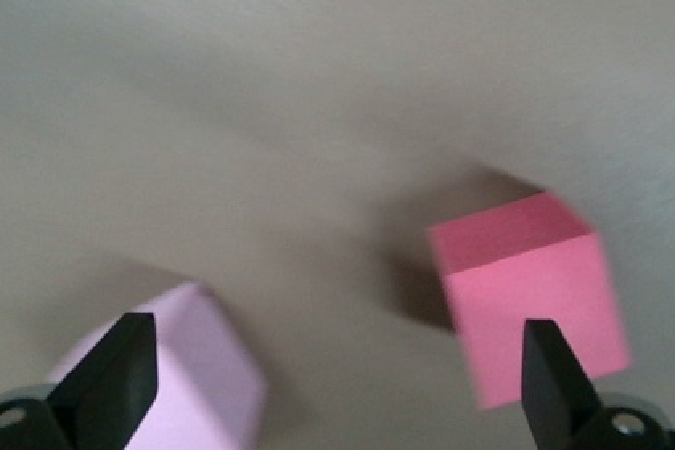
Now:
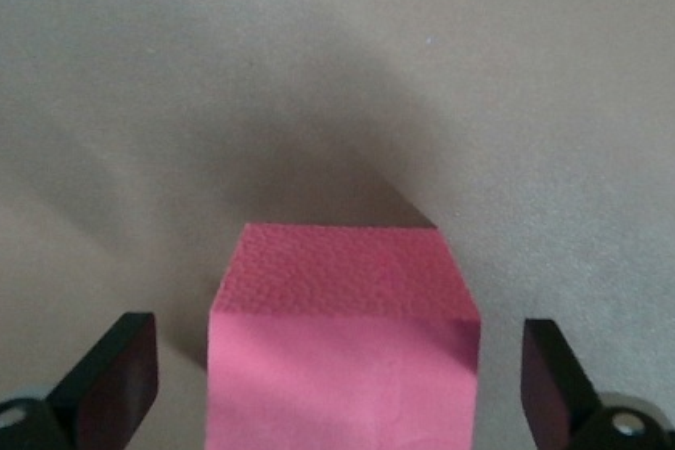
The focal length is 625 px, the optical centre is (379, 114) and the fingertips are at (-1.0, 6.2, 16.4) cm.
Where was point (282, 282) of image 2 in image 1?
[474, 249]
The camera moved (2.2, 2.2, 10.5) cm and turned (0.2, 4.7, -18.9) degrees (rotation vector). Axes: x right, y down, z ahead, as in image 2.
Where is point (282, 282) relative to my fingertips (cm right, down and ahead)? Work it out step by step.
Match in image 1: (474, 249)
Lens distortion: small
With the camera's turn undone = (474, 249) rotated by (-0.2, -4.7, 18.9) degrees = (374, 265)
Shift in x = 374 - 282 = 92 px
Pixels from centre = 374 - 379 = -5 px
Depth = (focal length * move right - pixels from centre * move ahead) / shift = (625 * 2.2 - (-5) * 10.5) / 92 = (1375 - (-52.5)) / 92 = 1427.5 / 92 = 15.5 cm
Right of the camera = (x - centre x) * depth / focal length = (282 - 379) * 15.5 / 625 = -2.4 cm
Down from the camera = (y - centre y) * depth / focal length = (282 - 114) * 15.5 / 625 = 4.2 cm
From the fingertips = (right, down, depth) - fingertips = (-2.4, 4.2, 15.5) - (-1.0, 6.2, 16.4) = (-1.4, -2.0, -0.9) cm
Between the fingers? no
